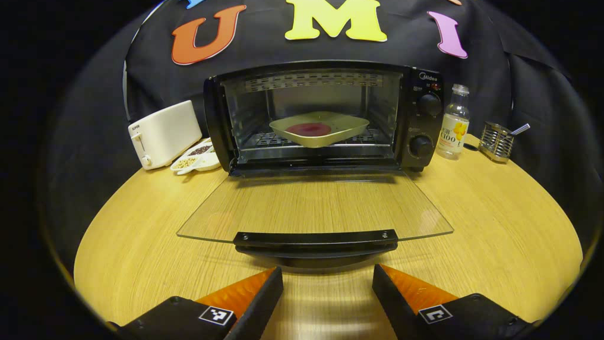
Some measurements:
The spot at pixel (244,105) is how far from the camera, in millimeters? It's 295 mm away.
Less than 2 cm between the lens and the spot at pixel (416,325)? no
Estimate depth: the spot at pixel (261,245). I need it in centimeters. Roughly 13.3 cm from the viewpoint.
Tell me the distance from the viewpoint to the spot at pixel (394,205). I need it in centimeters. Roughly 20.4 cm from the viewpoint.
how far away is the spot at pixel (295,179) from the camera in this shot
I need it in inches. 11.0 in or so.
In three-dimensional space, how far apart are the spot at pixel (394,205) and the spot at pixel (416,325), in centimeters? Estimated: 17.4 cm.
